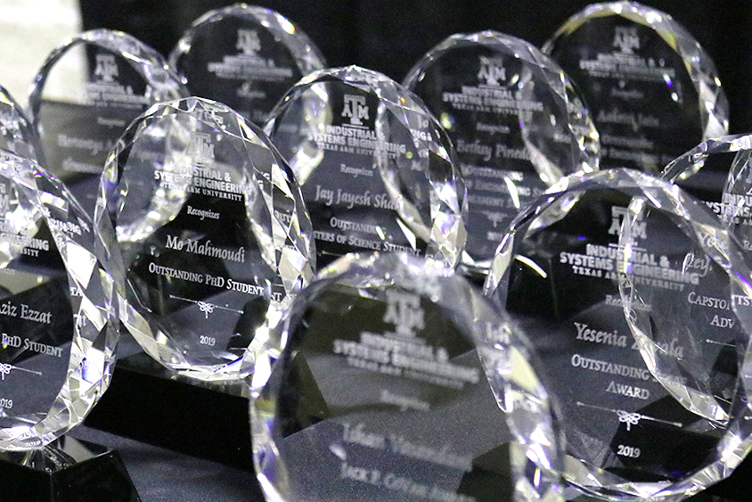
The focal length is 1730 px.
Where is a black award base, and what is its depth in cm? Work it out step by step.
Pixel: (175, 412)
Edge pixels: (106, 390), (249, 435)
Size in the image = √((249 - 106)² + (435 - 390)²) = 150 px
True size ≈ 8.2 cm
Depth = focal length · true size / size in the image = 1730 · 8.2 / 150 = 94.6 cm
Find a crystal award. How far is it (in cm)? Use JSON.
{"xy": [1, 298], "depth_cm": 84.4}
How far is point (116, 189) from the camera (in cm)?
91.7
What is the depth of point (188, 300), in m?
0.91
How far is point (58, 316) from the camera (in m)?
0.83
